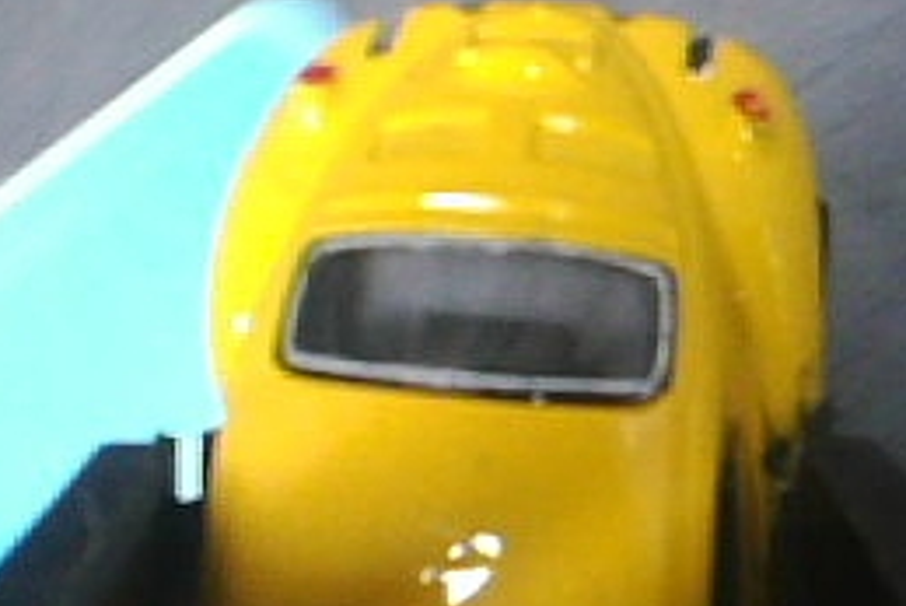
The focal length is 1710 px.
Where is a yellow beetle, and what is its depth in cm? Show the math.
Position in the image: (522, 260)
Edges: (211, 531), (763, 554)
Apparent span = sqrt((763 - 211)^2 + (554 - 531)^2) = 552 px
Real span ≈ 3.7 cm
Distance = focal length * real span / apparent span = 1710 * 3.7 / 552 = 11.5 cm
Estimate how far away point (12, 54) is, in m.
0.425
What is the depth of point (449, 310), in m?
0.112
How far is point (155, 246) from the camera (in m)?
0.304
